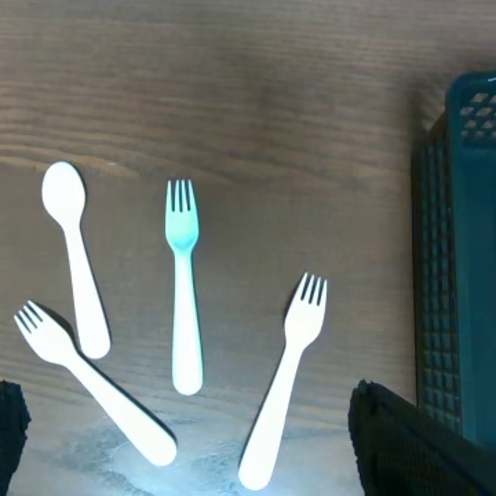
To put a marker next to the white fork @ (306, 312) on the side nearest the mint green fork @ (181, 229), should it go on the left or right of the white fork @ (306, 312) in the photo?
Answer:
left
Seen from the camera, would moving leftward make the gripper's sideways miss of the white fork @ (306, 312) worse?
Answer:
yes
